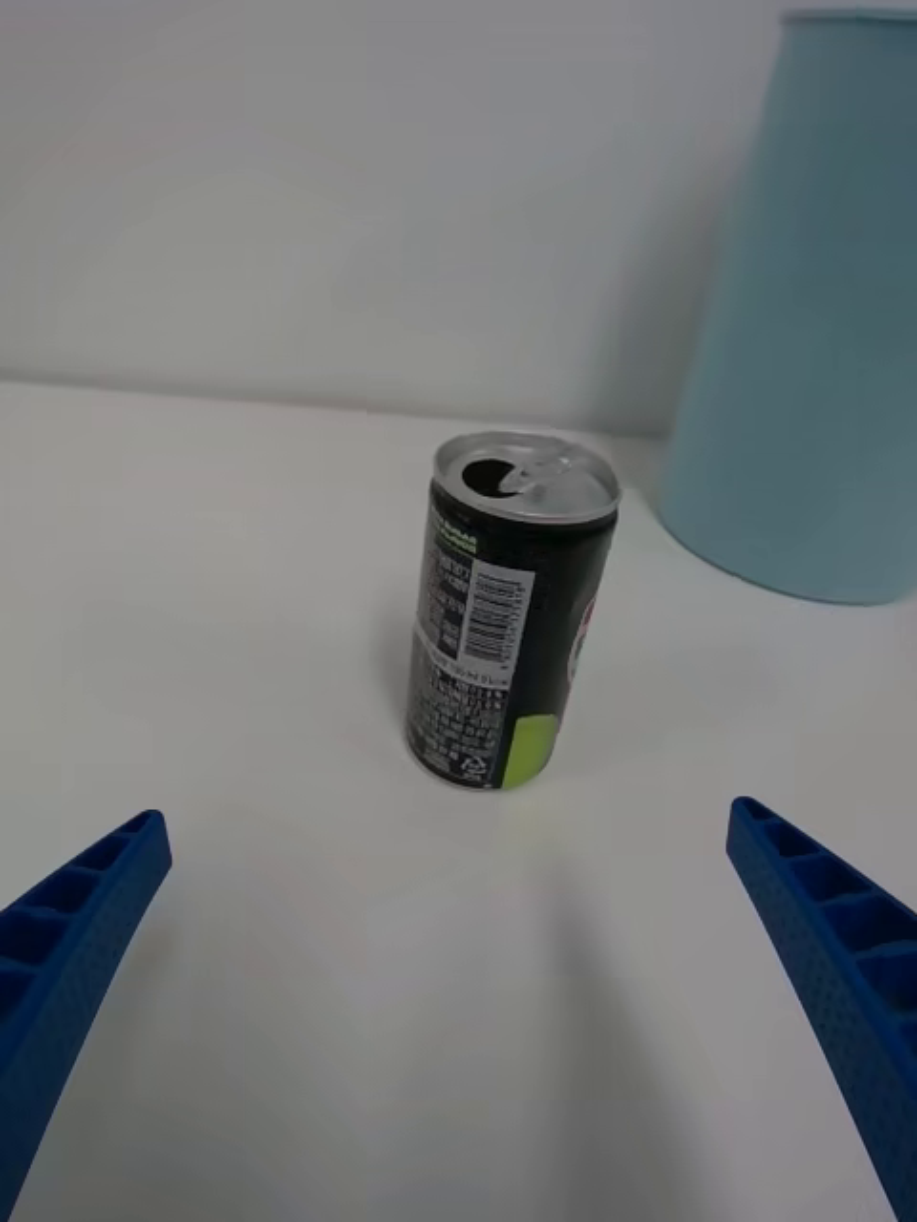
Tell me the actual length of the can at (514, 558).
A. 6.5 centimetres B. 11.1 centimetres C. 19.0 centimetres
B. 11.1 centimetres

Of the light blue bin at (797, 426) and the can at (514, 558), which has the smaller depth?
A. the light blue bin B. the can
B. the can

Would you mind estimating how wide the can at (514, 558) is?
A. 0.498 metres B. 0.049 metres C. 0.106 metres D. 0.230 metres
B. 0.049 metres

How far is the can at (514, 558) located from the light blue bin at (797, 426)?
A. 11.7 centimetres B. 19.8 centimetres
B. 19.8 centimetres

